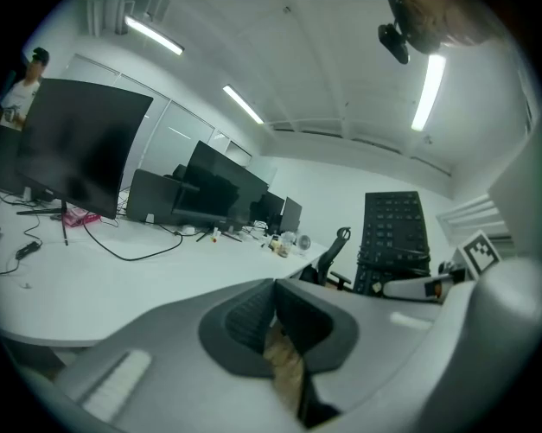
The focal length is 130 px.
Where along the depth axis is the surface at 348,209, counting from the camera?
Around 260.7 cm
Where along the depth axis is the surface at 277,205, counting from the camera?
Around 175.2 cm
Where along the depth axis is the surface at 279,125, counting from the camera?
Around 375.1 cm
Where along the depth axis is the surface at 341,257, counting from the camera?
Around 247.6 cm
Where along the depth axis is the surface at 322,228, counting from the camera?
Around 277.0 cm
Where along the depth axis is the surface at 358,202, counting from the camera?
Around 254.1 cm
